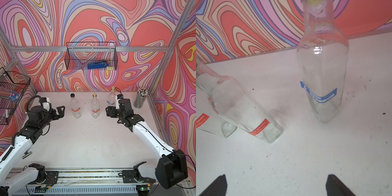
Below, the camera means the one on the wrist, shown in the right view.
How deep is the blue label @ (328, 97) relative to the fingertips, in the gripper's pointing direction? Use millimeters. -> 135
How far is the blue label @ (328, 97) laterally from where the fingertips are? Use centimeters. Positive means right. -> 8.4
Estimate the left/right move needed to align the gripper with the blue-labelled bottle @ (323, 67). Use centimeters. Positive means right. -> 5.9
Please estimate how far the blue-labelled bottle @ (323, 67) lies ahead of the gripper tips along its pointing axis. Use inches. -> 4.2
